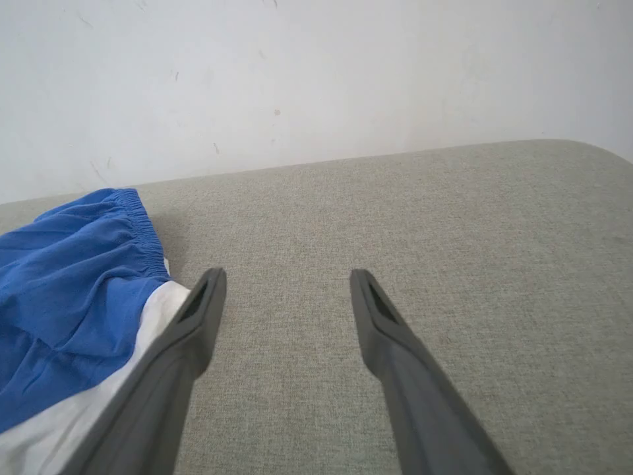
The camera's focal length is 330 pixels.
Tell me if the garment at 46,309 is beyond 0.4m from the camera. True or false?
False
Tell me if the spot at pixel 473,32 is beyond 0.3m from the camera. True or false?
True
Tell me if the spot at pixel 399,214 is beyond 0.2m from the camera. True or false?
True
Tell me if the spot at pixel 368,168 is beyond 0.21m from the camera. True or false?
True
Tell me if the spot at pixel 93,330 is beyond 0.1m from the camera. True or false?
True
Tell me if the spot at pixel 439,134 is beyond 1.1m from the camera. True or false?
False
